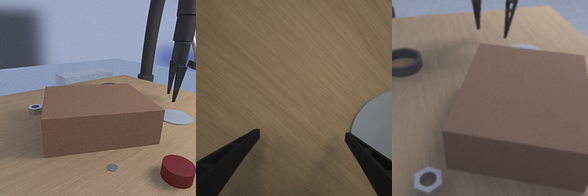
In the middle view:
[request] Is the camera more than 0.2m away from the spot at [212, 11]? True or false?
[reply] false
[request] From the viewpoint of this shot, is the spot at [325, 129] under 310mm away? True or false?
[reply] true
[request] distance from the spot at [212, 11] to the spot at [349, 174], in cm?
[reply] Around 24.2cm, point to point.
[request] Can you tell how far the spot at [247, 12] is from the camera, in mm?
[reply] Maybe 122mm.
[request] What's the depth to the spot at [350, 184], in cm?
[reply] Estimated at 14.9cm.
